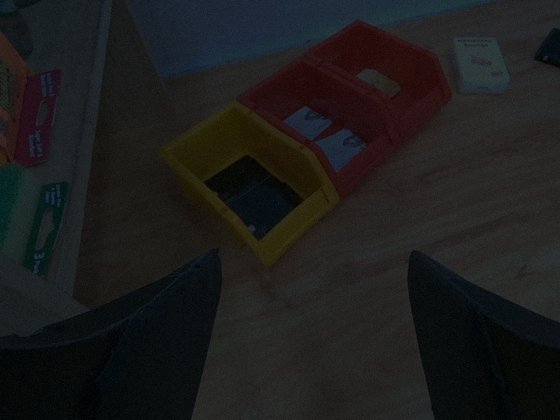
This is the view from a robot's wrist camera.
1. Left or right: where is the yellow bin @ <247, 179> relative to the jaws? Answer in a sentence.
Measured against the claw, the yellow bin @ <247, 179> lies left.
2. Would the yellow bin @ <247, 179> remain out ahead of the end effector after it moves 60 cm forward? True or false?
False
